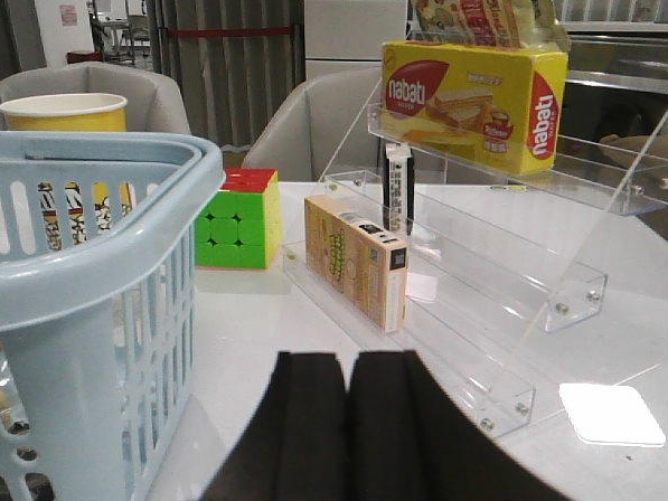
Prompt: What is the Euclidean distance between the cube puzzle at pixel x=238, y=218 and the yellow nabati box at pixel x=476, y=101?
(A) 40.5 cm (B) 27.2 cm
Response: B

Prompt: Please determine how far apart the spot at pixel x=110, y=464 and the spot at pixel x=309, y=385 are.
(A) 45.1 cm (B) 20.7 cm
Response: B

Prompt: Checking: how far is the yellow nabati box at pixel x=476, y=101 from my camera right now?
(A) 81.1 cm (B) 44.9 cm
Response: B

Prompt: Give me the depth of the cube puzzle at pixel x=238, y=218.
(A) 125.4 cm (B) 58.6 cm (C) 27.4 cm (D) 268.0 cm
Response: B

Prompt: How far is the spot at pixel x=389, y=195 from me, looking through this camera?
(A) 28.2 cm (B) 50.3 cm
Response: B

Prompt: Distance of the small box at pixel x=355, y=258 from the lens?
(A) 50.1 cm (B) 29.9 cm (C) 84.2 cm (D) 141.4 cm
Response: A

